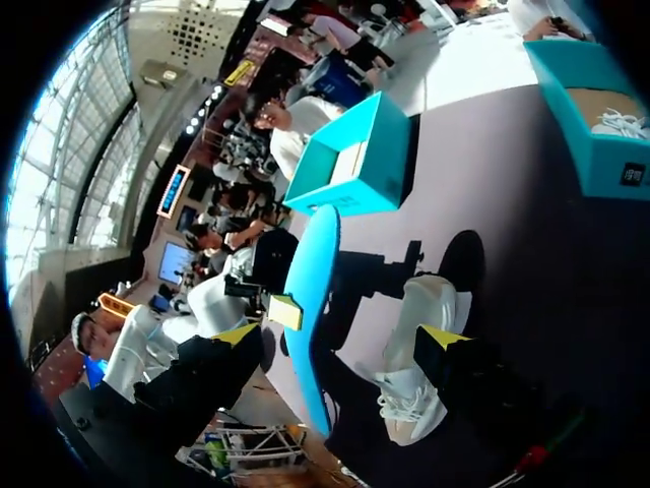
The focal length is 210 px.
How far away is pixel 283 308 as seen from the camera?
190mm

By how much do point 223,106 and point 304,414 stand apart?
677.7 cm

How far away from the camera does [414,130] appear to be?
0.511 meters

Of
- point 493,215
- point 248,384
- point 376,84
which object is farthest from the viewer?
point 376,84

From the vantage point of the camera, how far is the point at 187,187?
508.7 cm

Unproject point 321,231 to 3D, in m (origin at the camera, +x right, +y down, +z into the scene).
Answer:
(-0.017, -0.017, 0.197)

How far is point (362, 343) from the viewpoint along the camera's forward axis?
43.8 cm

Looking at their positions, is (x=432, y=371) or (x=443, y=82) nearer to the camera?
(x=432, y=371)

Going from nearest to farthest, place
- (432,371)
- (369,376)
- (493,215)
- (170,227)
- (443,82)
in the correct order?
(432,371) → (493,215) → (369,376) → (443,82) → (170,227)

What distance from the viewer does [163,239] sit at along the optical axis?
4905mm

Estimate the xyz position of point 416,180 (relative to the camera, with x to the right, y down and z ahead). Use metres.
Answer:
(0.182, -0.164, 0.462)

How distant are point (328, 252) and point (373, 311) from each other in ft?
1.022

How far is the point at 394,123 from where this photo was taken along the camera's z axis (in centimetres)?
47.4

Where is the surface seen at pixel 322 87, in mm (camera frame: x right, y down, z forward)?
(-247, -2359, 2455)

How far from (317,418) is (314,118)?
1324 mm

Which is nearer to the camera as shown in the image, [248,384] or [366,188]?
[366,188]

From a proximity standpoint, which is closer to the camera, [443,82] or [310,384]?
[310,384]

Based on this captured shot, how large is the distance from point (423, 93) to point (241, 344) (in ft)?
8.011

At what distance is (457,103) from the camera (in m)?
0.411

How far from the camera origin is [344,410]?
396mm

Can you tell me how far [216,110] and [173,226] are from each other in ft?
12.076

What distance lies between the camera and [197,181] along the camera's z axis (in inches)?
205.09

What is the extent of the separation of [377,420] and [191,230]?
146.0cm
